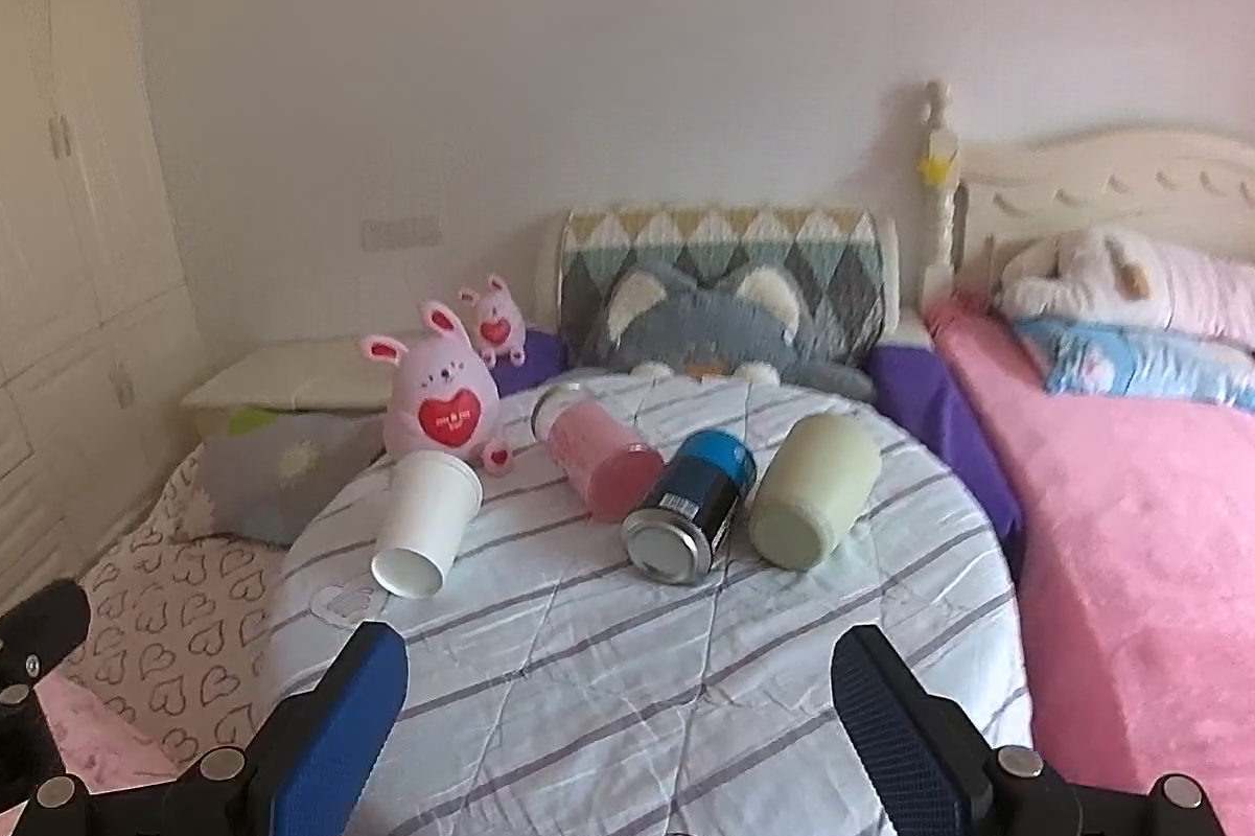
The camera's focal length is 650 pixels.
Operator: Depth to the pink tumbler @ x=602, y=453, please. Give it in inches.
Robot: Looks like 19.0 in.
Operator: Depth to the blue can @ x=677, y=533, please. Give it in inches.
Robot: Looks like 16.0 in.
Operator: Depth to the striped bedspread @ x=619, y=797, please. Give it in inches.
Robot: Looks like 11.6 in.
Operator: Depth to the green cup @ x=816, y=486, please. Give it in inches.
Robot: Looks like 16.4 in.
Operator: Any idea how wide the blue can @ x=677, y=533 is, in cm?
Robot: Around 5.9 cm, I'd say.
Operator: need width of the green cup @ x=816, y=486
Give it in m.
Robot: The green cup @ x=816, y=486: about 0.070 m.
